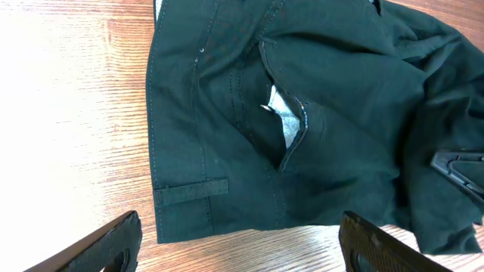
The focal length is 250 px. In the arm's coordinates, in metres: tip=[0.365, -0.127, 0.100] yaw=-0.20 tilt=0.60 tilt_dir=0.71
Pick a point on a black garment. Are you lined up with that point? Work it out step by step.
Black garment: at (373, 70)
Going straight down, the gripper lands at: (197, 186)
Offset right in the picture ≈ 0.187 m
Offset up in the picture ≈ 0.104 m
Picture right, in the arm's axes = (cos(yaw), sin(yaw)) = (cos(-0.20), sin(-0.20)) = (0.980, -0.199)
Picture up, in the arm's axes = (-sin(yaw), cos(yaw)) = (0.199, 0.980)
Move = offset right × picture right + offset up × picture up = 0.187 × (0.980, -0.199) + 0.104 × (0.199, 0.980) = (0.204, 0.065) m
New position = tip + move = (0.365, -0.127) + (0.204, 0.065) = (0.569, -0.062) m
Distance to move = √(0.204² + 0.065²) = 0.214 m
Lined up (within 0.02 m)? 0.214 ≥ 0.02, so no
